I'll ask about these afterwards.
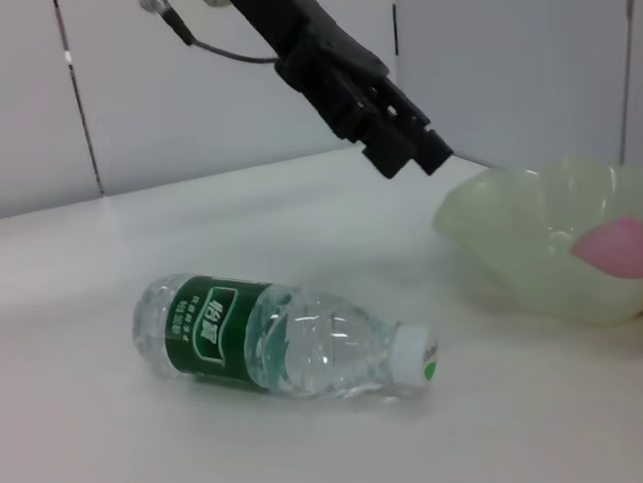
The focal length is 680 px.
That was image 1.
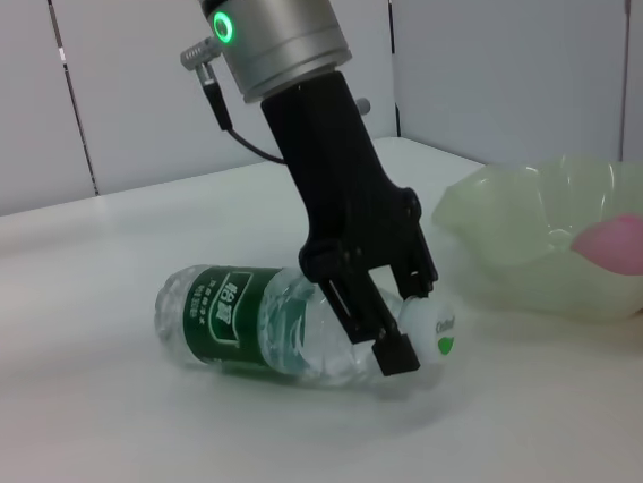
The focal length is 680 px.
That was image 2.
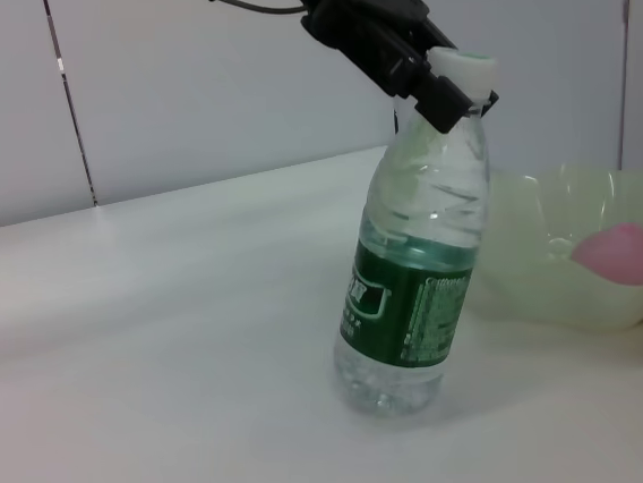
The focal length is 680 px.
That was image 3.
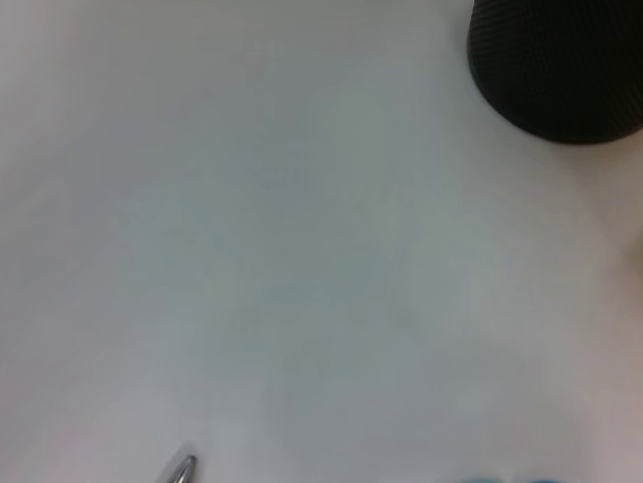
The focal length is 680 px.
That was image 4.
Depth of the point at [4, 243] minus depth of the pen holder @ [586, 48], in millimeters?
61
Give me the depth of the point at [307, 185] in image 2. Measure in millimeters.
309
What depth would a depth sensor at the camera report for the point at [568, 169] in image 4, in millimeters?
243
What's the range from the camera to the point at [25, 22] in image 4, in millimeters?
281
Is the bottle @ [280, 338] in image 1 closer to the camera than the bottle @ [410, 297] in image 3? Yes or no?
No.
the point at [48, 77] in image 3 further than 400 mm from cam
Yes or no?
Yes.
